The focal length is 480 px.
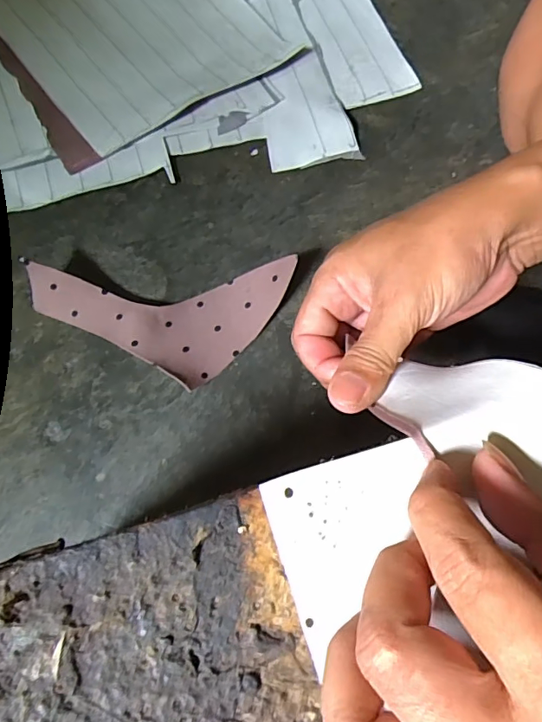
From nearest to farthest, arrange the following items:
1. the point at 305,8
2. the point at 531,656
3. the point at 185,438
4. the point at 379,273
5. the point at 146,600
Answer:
the point at 531,656 → the point at 146,600 → the point at 379,273 → the point at 185,438 → the point at 305,8

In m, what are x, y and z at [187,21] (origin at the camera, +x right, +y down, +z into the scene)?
(-0.080, -0.327, 0.463)

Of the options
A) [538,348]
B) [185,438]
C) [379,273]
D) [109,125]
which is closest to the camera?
[379,273]

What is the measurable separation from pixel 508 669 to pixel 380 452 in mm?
82

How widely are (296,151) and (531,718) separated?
0.418 m

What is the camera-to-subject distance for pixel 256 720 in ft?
0.541

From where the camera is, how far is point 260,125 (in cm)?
43.6

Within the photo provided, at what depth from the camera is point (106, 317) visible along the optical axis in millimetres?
382

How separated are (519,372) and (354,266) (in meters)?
0.095

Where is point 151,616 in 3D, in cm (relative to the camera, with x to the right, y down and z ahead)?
(-4.3, 9.2, 17.4)

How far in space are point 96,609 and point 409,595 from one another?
0.111m

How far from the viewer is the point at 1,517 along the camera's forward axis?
349 millimetres

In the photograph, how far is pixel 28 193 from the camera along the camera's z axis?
42.5 centimetres

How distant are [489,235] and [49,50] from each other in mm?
454

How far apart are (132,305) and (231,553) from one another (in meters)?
0.252

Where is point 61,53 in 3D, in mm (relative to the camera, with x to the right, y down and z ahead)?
(-199, -292, 456)

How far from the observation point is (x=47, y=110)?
1.441 ft

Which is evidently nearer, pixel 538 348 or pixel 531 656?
pixel 531 656

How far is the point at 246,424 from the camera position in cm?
36.4

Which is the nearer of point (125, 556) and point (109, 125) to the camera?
point (125, 556)

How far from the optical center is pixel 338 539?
17.9 centimetres

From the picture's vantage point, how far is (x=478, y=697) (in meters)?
0.119

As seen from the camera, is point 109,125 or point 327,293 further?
point 109,125
